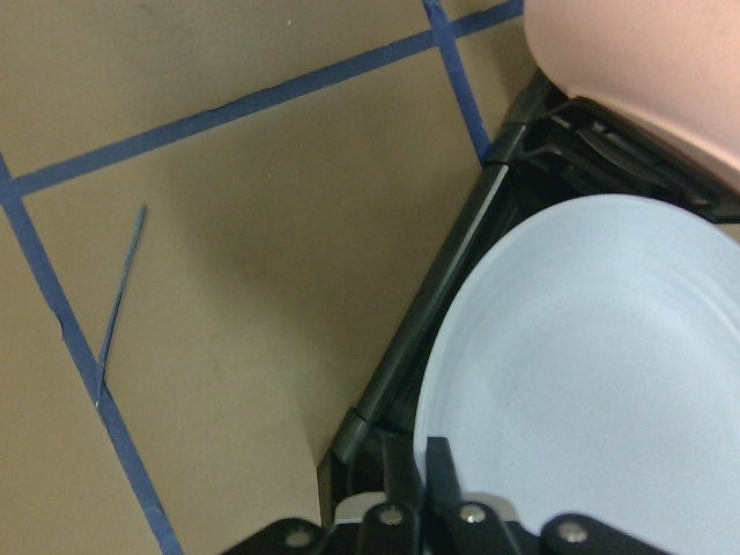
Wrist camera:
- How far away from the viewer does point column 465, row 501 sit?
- 4.6 in.
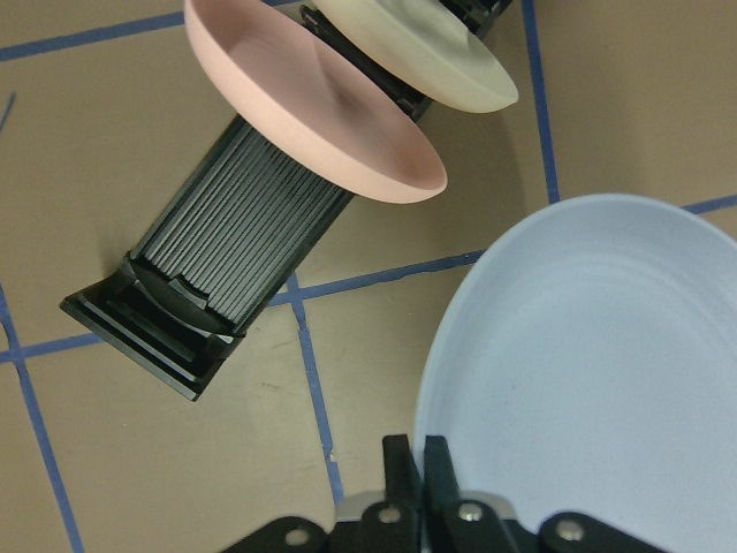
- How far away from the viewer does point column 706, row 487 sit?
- 8.4 in.
